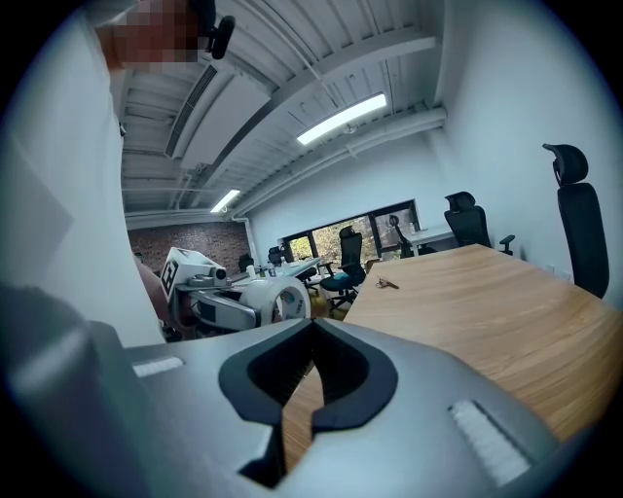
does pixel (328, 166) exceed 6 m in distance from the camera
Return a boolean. false
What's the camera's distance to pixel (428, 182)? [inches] 80.2 in
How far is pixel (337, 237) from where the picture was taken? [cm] 329.6 cm
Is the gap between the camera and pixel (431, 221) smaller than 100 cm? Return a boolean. false
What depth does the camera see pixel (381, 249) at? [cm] 292.0 cm
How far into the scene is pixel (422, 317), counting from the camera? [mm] 355 mm
